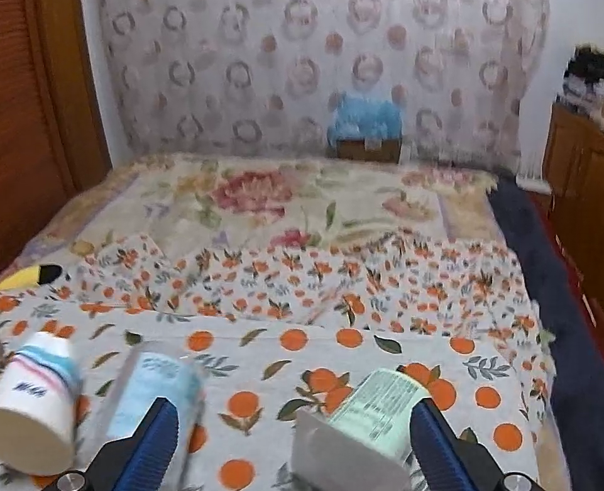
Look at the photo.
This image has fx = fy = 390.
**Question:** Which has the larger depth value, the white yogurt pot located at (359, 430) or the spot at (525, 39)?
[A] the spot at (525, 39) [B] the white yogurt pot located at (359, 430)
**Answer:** [A]

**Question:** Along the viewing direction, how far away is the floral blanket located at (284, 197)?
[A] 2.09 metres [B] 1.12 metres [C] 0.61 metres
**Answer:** [B]

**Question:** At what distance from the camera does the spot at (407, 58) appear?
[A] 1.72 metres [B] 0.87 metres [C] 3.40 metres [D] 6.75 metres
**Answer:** [A]

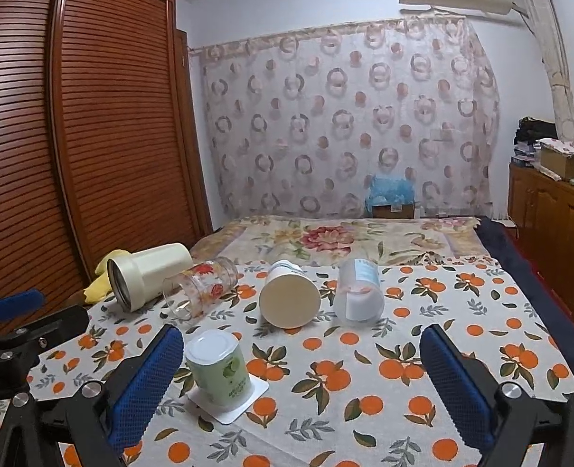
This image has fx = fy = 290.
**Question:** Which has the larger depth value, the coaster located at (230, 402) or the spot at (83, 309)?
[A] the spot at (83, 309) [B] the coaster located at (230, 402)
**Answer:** [B]

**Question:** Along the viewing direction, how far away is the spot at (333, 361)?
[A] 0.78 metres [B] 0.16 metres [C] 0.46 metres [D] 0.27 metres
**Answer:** [D]

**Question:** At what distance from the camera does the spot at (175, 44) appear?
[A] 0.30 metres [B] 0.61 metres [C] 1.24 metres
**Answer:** [C]

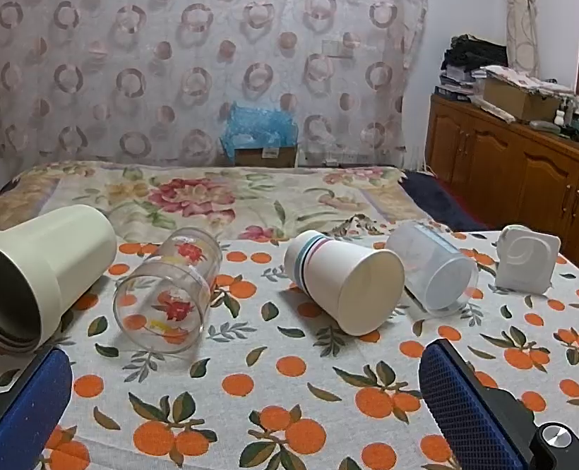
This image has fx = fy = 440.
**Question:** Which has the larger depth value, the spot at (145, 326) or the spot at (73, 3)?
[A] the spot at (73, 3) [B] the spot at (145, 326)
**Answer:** [A]

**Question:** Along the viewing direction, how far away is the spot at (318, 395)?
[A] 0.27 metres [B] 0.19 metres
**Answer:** [A]

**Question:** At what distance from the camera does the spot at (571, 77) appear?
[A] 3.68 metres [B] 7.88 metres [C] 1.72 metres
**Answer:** [C]

